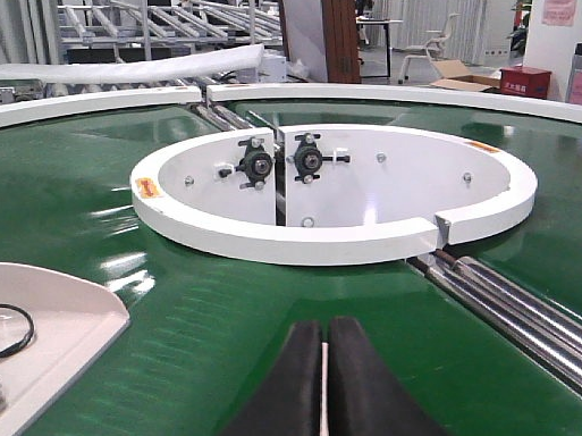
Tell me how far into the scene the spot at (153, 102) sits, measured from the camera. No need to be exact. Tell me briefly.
Estimated at 153 centimetres.

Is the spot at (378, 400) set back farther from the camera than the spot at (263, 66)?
Nope.

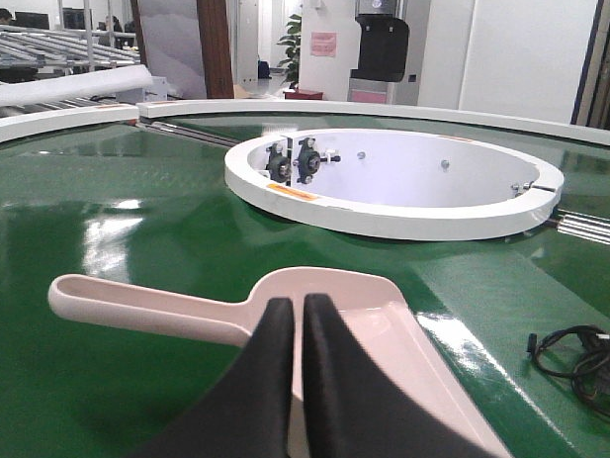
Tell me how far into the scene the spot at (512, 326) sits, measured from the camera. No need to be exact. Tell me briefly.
Estimated at 47 centimetres.

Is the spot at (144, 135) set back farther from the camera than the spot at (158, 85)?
Nope.

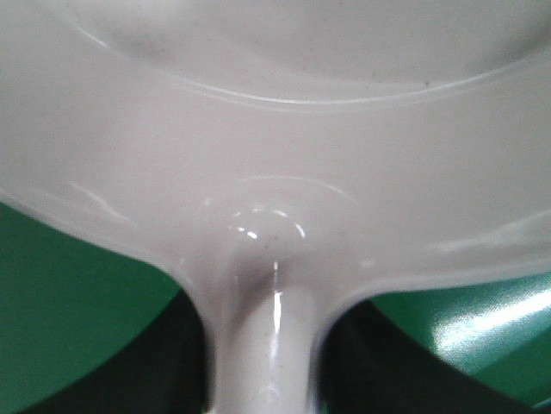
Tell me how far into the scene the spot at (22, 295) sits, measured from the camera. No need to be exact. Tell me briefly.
Estimated at 24 centimetres.

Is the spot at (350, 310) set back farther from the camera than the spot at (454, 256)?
Nope.

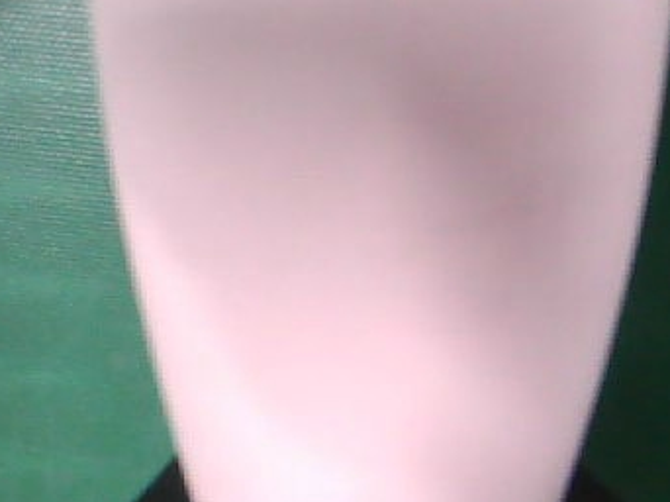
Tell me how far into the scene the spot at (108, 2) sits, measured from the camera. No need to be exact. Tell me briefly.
Estimated at 8 centimetres.

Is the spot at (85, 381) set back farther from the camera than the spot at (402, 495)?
Yep.

